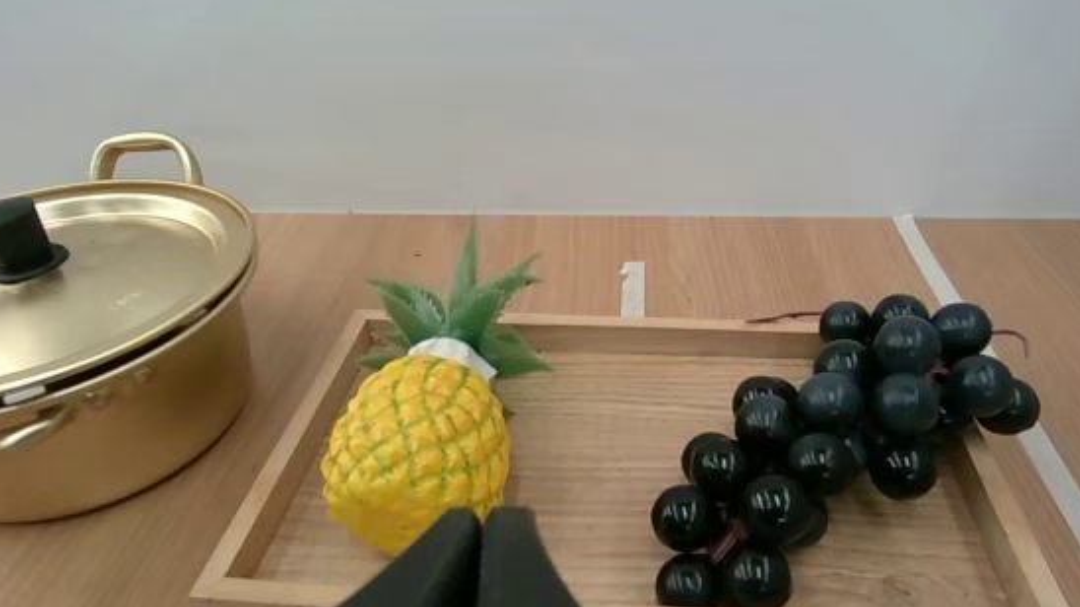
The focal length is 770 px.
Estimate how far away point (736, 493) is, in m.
0.242
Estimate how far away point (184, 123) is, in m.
0.476
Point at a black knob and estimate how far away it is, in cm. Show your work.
Pixel: (8, 231)
Edges: (0, 202), (35, 277)
Apparent span = sqrt((35 - 0)^2 + (277 - 202)^2) = 83 px
Physical span: about 3.0 cm
Distance = focal length * physical span / apparent span = 770 * 3.0 / 83 = 27.8 cm
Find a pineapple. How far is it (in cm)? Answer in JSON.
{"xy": [420, 442], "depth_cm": 22.9}
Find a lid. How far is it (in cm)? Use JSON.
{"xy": [62, 280], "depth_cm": 29.0}
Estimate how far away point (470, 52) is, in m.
0.436
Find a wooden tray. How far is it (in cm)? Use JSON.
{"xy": [929, 596], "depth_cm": 24.3}
